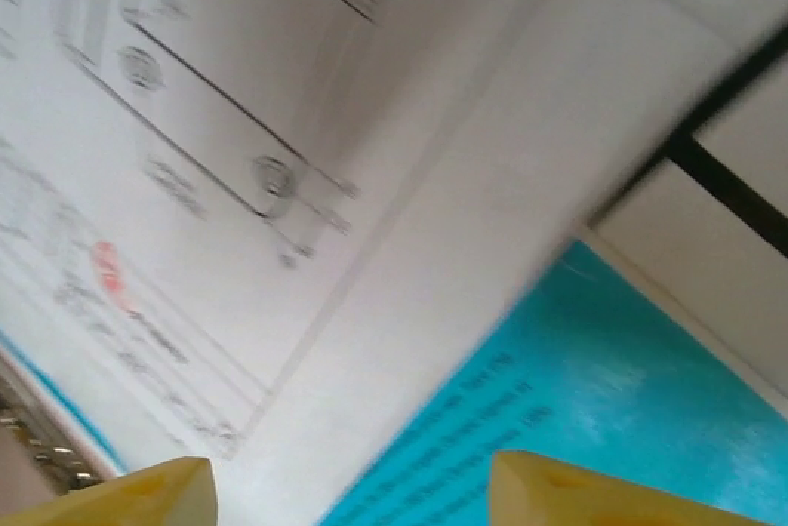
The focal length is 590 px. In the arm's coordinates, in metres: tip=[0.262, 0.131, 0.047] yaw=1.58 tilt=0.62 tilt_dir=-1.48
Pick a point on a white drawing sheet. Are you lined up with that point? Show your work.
White drawing sheet: at (240, 162)
Where the gripper would land if lowered straight down: (454, 363)
Offset right in the image ≈ -0.053 m
Offset up in the image ≈ 0.034 m
Image right, in the arm's axes = (cos(yaw), sin(yaw)) = (cos(1.58), sin(1.58)) = (-0.009, 1.000)
Image up, in the arm's axes = (-sin(yaw), cos(yaw)) = (-1.000, -0.009)
Move = offset right * image right + offset up * image up = -0.053 * (-0.009, 1.000) + 0.034 * (-1.000, -0.009) = (-0.034, -0.053) m
Goal = tip + move = (0.262, 0.131) + (-0.034, -0.053) = (0.228, 0.078) m
Distance to move = sqrt((-0.034)^2 + (-0.053)^2) = 0.063 m
Lined up (within 0.02 m)? 0.063 >= 0.02, so no
